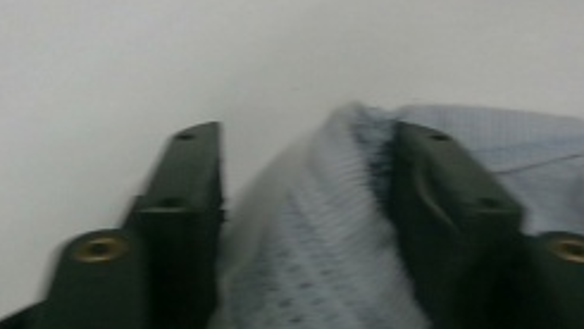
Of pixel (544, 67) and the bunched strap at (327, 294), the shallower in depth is the bunched strap at (327, 294).
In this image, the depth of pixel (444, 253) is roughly eight centimetres.
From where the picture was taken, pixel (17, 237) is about eleven centimetres away.
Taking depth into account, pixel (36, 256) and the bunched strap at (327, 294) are seven centimetres apart.
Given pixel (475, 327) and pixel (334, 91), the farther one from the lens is pixel (334, 91).
